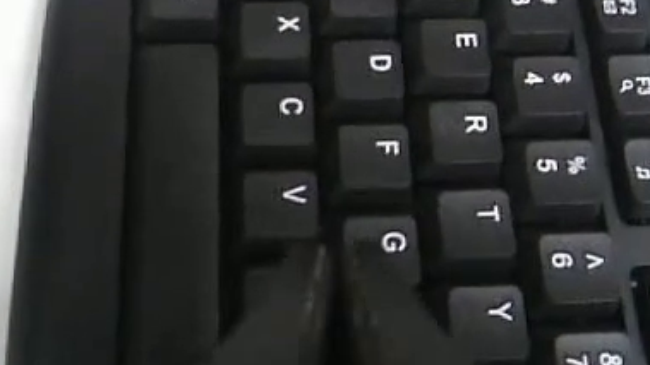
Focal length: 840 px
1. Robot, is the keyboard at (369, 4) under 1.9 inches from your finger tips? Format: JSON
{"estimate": false}
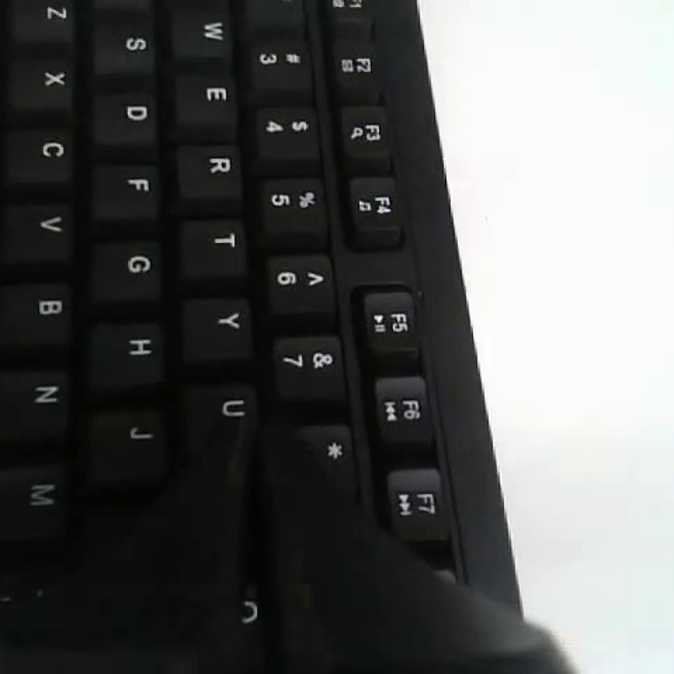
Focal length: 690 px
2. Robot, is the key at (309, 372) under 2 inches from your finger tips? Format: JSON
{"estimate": true}
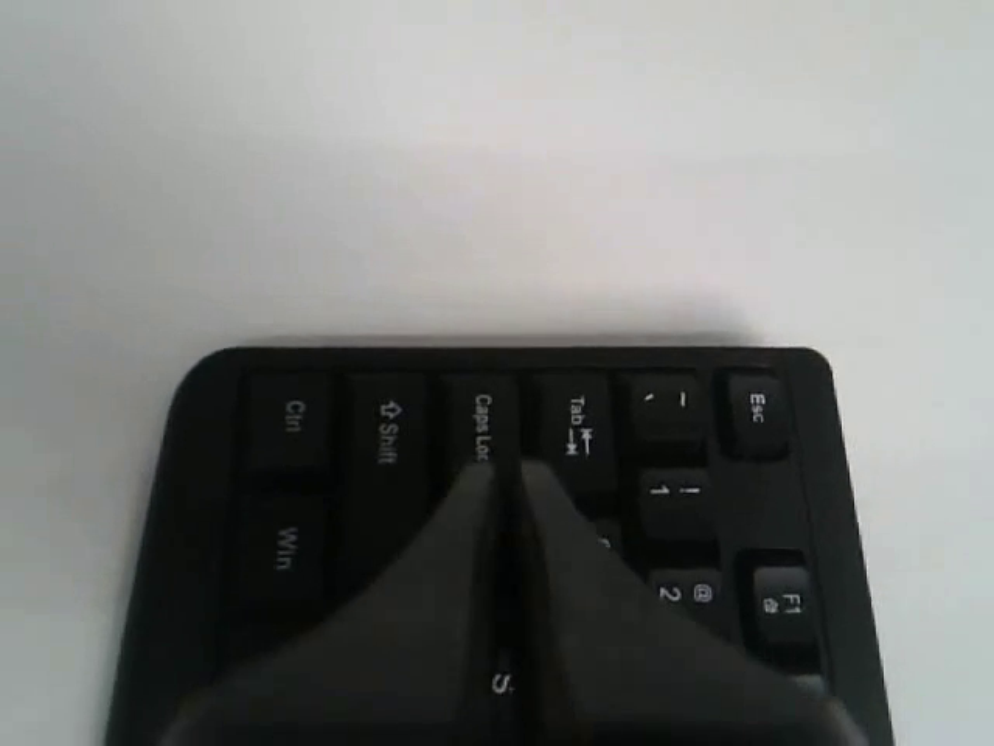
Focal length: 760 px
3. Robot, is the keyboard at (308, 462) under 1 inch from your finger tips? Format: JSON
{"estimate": false}
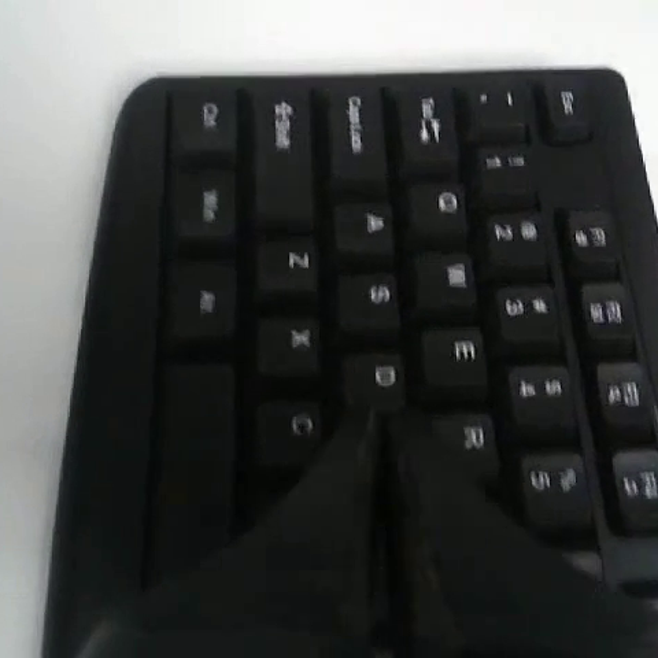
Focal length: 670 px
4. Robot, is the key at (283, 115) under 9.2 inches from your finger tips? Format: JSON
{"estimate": true}
